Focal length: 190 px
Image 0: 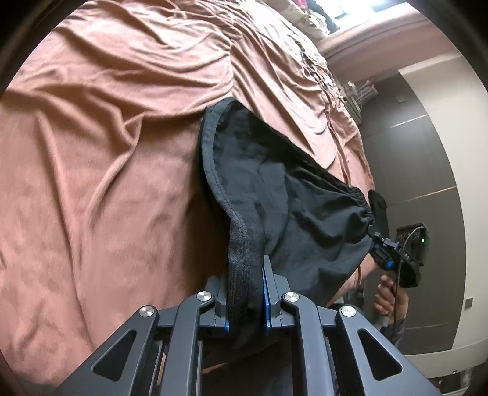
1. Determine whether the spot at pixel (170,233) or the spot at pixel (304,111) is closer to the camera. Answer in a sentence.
In the comparison between the spot at pixel (170,233) and the spot at pixel (304,111), the closer to the camera is the spot at pixel (170,233).
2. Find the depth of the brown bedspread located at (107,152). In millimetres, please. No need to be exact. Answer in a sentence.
Along the camera's viewing axis, the brown bedspread located at (107,152) is 127 mm out.
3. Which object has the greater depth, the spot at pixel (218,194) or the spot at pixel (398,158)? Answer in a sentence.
Given the spot at pixel (218,194) and the spot at pixel (398,158), the farther one from the lens is the spot at pixel (398,158).
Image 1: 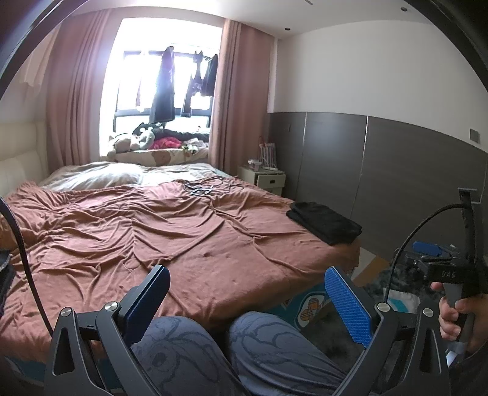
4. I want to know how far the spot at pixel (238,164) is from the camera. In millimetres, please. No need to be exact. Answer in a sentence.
In this image, the depth of the spot at pixel (238,164) is roughly 2119 mm.
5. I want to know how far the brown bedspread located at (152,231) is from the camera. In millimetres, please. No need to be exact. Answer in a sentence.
The brown bedspread located at (152,231) appears at a camera distance of 618 mm.
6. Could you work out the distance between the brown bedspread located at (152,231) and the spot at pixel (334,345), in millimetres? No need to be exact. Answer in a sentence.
The spot at pixel (334,345) lies at a distance from the brown bedspread located at (152,231) of about 856 mm.
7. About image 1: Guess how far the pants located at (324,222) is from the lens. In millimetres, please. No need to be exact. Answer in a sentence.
The z-distance from the camera to the pants located at (324,222) is 735 mm.
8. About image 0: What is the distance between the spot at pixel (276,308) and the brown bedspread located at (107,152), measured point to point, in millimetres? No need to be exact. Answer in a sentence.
As the crow flies, the spot at pixel (276,308) to the brown bedspread located at (107,152) is 173 mm.
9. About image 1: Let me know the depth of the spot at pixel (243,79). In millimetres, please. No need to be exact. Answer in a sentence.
The photo places the spot at pixel (243,79) at a depth of 1756 mm.
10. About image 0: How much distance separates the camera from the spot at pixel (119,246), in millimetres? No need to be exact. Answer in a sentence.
The range from the camera to the spot at pixel (119,246) is 124 mm.
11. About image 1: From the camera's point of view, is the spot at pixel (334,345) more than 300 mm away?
Yes
